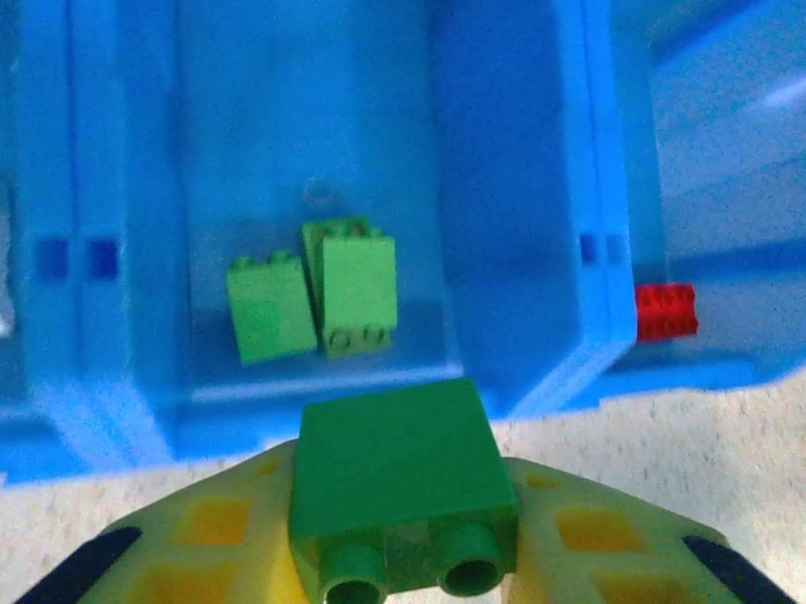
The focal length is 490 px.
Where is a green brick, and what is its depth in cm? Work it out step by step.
Pixel: (404, 503)
Opposite edges: (291, 516), (509, 480)
Apparent size = √((509 - 291)² + (516 - 480)²) = 221 px
True size ≈ 3.1 cm
Distance = focal length · true size / apparent size = 490 · 3.1 / 221 = 6.9 cm
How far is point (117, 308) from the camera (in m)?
0.119
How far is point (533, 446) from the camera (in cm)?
27.6
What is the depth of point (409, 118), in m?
0.261
